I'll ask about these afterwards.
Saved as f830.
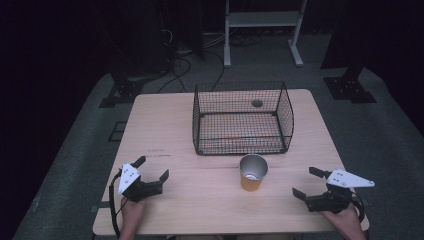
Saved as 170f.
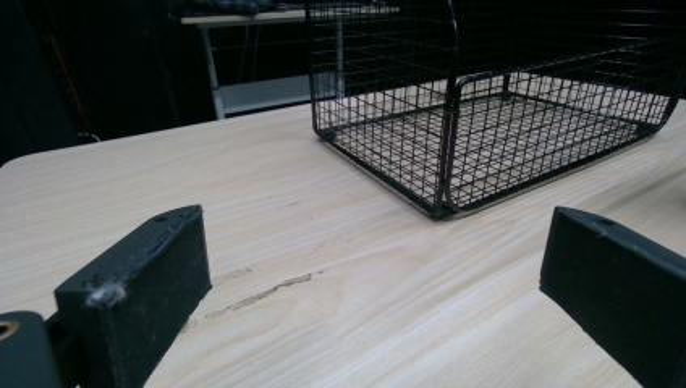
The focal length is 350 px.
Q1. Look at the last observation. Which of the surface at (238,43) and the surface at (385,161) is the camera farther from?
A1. the surface at (238,43)

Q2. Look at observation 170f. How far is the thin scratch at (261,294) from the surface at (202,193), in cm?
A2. around 14.0 centimeters

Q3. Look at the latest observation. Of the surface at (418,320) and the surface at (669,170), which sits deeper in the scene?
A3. the surface at (669,170)

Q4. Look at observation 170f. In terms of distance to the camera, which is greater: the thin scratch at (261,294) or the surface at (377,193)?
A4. the surface at (377,193)

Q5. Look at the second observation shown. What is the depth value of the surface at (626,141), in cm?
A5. around 35.0 centimeters

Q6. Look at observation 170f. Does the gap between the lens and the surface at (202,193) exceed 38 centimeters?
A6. no

